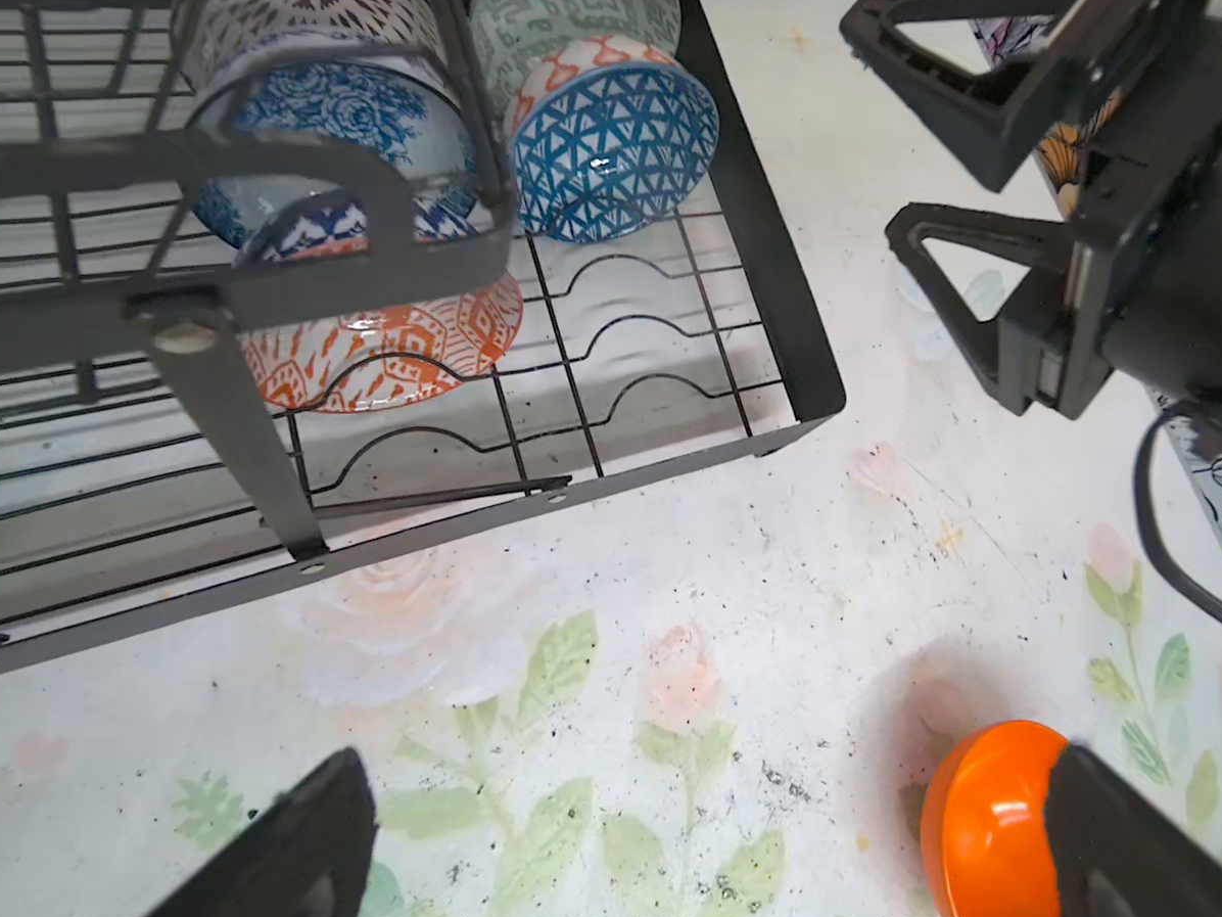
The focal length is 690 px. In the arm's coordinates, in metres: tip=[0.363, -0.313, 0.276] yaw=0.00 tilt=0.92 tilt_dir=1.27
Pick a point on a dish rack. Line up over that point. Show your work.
Dish rack: pixel (771, 234)
Going straight down, the gripper lands at: (500, 738)
Offset right in the picture ~ 0.115 m
Offset up in the picture ~ 0.241 m
Picture right, in the arm's axes = (cos(yaw), sin(yaw)) = (cos(0.00), sin(0.00)) = (1.000, 0.000)
Picture up, in the arm's axes = (-sin(yaw), cos(yaw)) = (0.000, 1.000)
Move = offset right * picture right + offset up * picture up = 0.115 * (1.000, 0.000) + 0.241 * (0.000, 1.000) = (0.115, 0.241) m
Target = tip + move = (0.363, -0.313) + (0.115, 0.241) = (0.478, -0.072) m
Distance to move = sqrt(0.115**2 + 0.241**2) = 0.267 m
Lined up already (within 0.02 m)? 0.267 >= 0.02, so no
